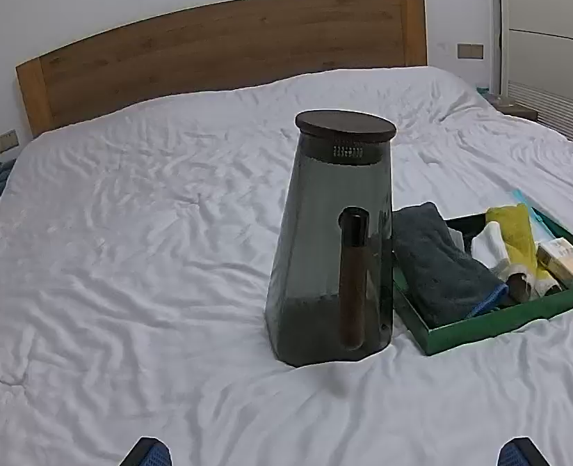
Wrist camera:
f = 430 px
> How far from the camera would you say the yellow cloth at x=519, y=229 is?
53.3 centimetres
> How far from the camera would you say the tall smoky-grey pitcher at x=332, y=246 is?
37.8 centimetres
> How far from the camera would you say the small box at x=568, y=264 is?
46.1 centimetres
